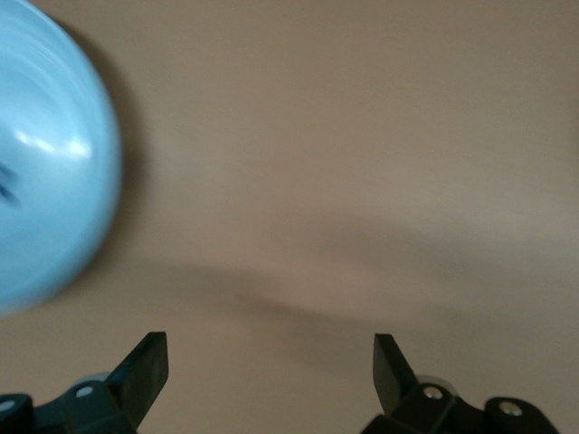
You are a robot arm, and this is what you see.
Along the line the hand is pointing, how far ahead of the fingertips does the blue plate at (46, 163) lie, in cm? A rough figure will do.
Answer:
7 cm
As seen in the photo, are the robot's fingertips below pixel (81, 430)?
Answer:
no
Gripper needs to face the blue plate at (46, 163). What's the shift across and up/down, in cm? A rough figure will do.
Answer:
15 cm to the left, 9 cm up
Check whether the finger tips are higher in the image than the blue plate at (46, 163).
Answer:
no
